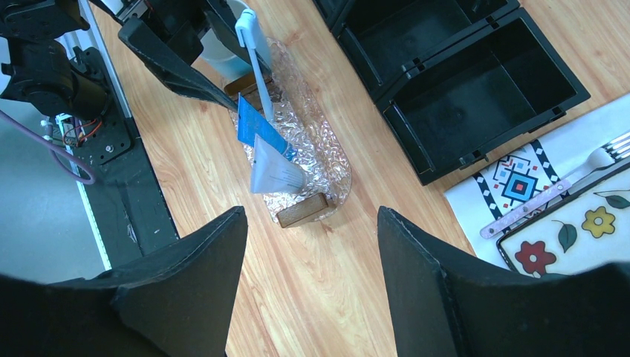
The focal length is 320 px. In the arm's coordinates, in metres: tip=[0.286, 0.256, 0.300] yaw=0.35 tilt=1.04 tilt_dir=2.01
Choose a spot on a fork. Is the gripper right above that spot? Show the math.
Fork: at (609, 154)
Spot straight below the gripper: (342, 223)
Gap right in the image ≈ 0.314 m
Gap up in the image ≈ 0.077 m
Image right, in the arm's axes = (cos(yaw), sin(yaw)) = (cos(0.35), sin(0.35)) = (0.939, 0.343)
Image up, in the arm's axes = (-sin(yaw), cos(yaw)) = (-0.343, 0.939)
Move = gap right · image right + gap up · image up = 0.314 · (0.939, 0.343) + 0.077 · (-0.343, 0.939) = (0.268, 0.180) m
Target = tip + move = (0.286, 0.256) + (0.268, 0.180) = (0.554, 0.436) m
Distance to move = √(0.268² + 0.180²) = 0.323 m
Lined up (within 0.02 m)? 0.323 ≥ 0.02, so no
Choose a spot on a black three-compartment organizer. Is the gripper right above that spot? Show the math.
Black three-compartment organizer: at (469, 79)
Spot straight below the gripper: (342, 223)
Gap right in the image ≈ 0.172 m
Gap up in the image ≈ 0.184 m
Image right, in the arm's axes = (cos(yaw), sin(yaw)) = (cos(0.35), sin(0.35)) = (0.939, 0.343)
Image up, in the arm's axes = (-sin(yaw), cos(yaw)) = (-0.343, 0.939)
Move = gap right · image right + gap up · image up = 0.172 · (0.939, 0.343) + 0.184 · (-0.343, 0.939) = (0.098, 0.232) m
Target = tip + move = (0.286, 0.256) + (0.098, 0.232) = (0.384, 0.488) m
Distance to move = √(0.098² + 0.232²) = 0.252 m
Lined up (within 0.02 m)? 0.252 ≥ 0.02, so no
